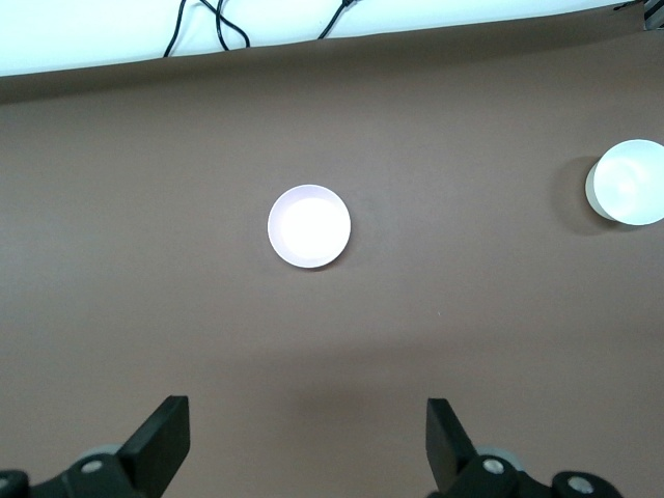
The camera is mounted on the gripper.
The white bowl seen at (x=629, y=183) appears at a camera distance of fifty-eight centimetres.
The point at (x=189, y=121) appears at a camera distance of sixty-three centimetres.
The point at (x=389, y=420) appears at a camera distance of sixty centimetres.
